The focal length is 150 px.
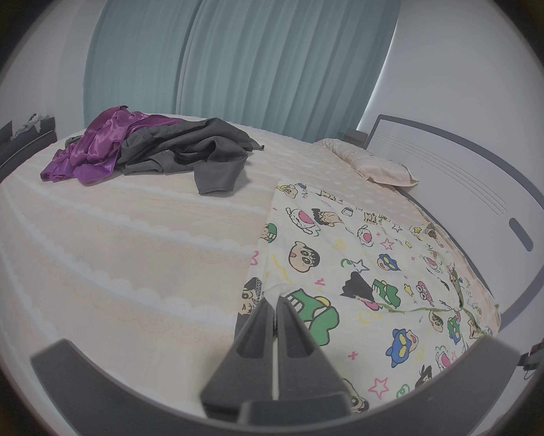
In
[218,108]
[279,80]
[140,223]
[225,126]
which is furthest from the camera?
[218,108]

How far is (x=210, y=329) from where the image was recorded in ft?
0.319

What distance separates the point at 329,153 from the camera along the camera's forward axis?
2.782ft

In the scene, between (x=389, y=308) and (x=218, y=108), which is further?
(x=218, y=108)

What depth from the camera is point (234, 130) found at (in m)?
0.286

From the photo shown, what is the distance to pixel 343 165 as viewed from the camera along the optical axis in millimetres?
685

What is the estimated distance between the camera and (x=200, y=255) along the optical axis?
0.484 feet

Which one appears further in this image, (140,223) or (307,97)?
(307,97)

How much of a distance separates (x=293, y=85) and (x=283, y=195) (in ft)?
4.448

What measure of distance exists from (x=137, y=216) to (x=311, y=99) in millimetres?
1543

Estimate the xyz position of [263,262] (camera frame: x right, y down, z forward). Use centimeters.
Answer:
(-1.0, 4.7, 15.8)

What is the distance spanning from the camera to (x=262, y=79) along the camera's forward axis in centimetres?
101.6

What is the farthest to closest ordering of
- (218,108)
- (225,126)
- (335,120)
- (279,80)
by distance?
(335,120), (218,108), (279,80), (225,126)

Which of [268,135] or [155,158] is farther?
[268,135]

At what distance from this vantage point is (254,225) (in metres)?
0.203

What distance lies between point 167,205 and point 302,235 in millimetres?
196

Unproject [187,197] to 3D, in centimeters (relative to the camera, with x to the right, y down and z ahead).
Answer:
(-12.9, -3.1, 21.3)

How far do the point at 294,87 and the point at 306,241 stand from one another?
4.765 feet

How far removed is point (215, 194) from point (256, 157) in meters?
0.246

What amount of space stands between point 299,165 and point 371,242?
34.0 cm

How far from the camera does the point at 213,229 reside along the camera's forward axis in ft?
0.590

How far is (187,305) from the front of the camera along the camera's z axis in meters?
0.106

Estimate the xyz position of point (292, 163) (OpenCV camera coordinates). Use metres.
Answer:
(0.068, -0.178, 0.478)
